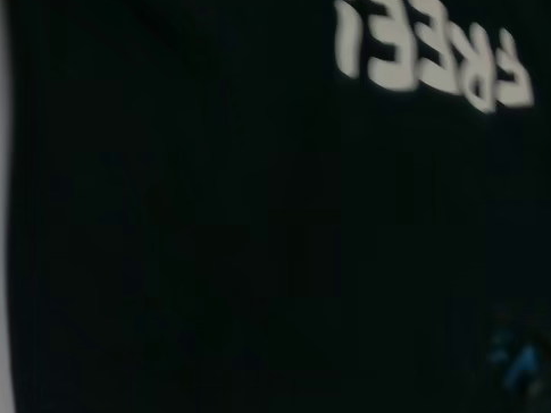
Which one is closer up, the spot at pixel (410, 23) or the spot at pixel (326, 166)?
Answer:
That's the spot at pixel (326, 166).
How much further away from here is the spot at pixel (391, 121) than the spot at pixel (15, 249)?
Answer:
I'd say 0.129 m.
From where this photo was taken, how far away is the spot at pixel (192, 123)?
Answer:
Depth: 0.238 m.
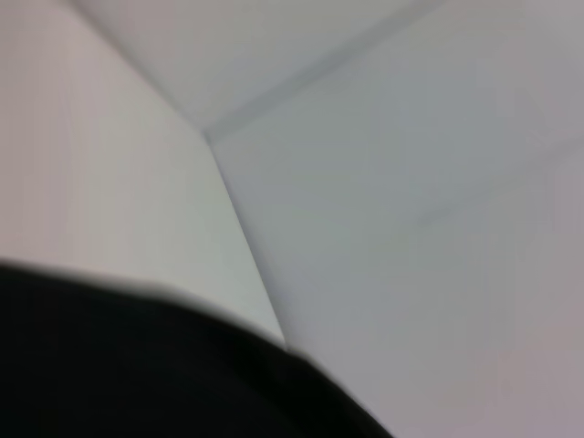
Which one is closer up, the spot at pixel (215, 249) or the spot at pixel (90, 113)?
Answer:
That's the spot at pixel (90, 113).
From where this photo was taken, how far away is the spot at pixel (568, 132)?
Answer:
Depth: 0.784 m.
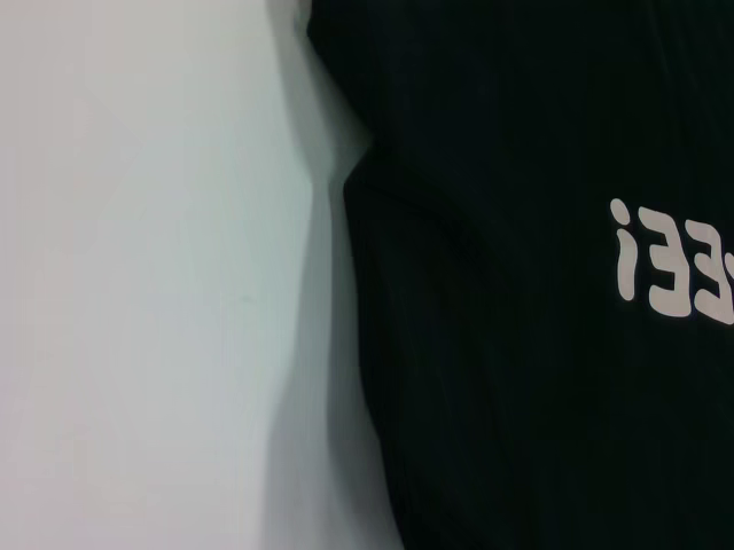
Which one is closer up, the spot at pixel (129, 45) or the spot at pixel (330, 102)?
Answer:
That's the spot at pixel (129, 45).
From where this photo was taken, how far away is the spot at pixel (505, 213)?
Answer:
Depth: 0.268 m.
